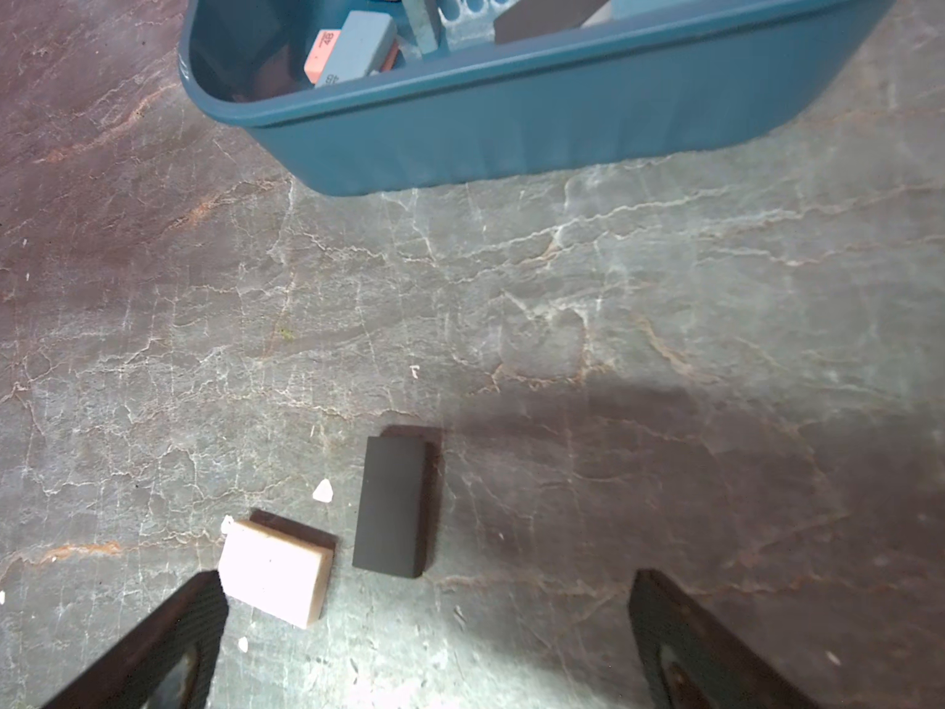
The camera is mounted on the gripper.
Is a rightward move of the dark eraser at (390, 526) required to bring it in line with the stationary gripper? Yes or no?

yes

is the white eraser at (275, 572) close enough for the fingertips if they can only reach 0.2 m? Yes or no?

yes

